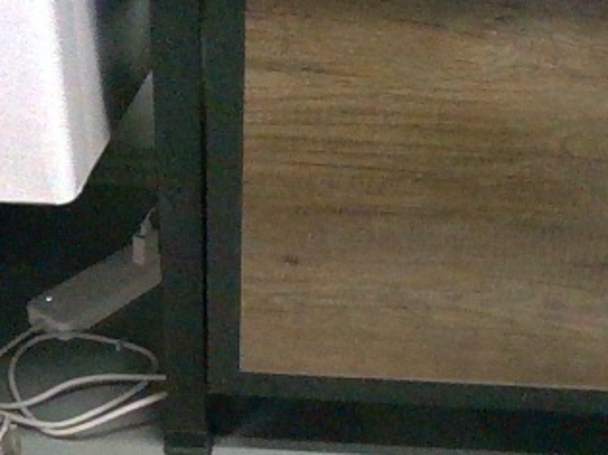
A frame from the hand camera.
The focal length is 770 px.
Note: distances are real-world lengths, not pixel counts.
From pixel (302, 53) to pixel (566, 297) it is 0.32 m.
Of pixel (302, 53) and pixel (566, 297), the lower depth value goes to pixel (302, 53).
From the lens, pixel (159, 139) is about 0.64 m away.
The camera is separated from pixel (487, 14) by 0.59 m.
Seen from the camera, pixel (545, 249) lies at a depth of 0.67 m.
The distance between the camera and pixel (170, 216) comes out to 0.68 m.
